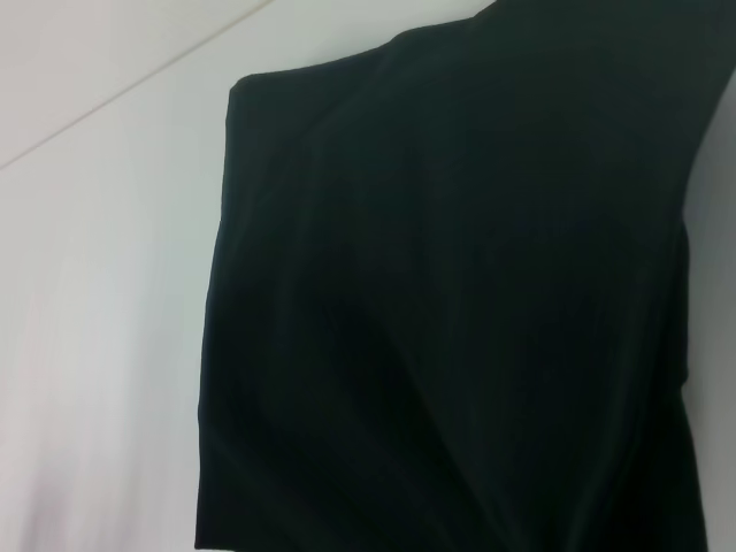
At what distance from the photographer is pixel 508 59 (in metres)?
0.295

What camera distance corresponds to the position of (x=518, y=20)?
0.978 feet

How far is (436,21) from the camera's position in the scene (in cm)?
33.6

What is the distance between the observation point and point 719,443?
0.724 feet

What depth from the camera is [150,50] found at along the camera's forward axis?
0.537 meters

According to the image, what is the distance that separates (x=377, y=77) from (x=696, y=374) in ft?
0.680

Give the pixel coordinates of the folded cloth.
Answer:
[460, 299]

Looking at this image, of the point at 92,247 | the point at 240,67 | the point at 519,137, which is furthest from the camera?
the point at 92,247

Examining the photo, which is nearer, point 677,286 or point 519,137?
point 677,286

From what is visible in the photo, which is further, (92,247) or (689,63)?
(92,247)

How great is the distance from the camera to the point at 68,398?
1.746 ft

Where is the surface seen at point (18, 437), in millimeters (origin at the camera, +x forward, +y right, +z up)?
(579, -293, -132)

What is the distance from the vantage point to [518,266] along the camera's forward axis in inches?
10.82

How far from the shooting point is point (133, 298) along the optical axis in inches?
19.22

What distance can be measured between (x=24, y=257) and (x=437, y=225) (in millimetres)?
480

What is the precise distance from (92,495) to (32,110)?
0.398 meters

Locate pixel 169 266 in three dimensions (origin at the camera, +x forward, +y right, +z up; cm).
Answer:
(46.4, -13.6, 0.8)

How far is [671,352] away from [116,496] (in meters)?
0.370
